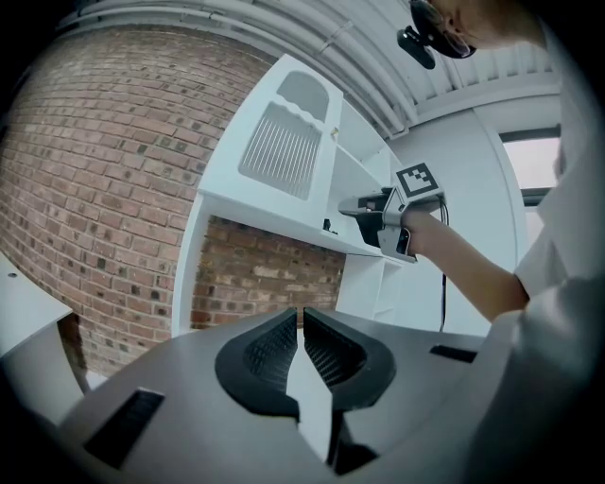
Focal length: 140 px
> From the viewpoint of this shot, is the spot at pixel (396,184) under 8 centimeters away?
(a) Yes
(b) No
(b) No
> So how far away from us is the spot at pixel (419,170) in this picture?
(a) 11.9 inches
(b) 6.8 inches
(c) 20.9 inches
(b) 6.8 inches
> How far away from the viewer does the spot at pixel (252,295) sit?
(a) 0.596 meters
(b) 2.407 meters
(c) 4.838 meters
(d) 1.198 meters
(a) 0.596 meters
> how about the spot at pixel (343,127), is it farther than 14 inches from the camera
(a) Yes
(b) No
(a) Yes
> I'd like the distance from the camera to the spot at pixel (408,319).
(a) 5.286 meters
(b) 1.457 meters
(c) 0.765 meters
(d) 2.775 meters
(c) 0.765 meters
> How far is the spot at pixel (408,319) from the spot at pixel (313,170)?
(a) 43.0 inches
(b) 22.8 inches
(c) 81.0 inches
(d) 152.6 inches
(a) 43.0 inches
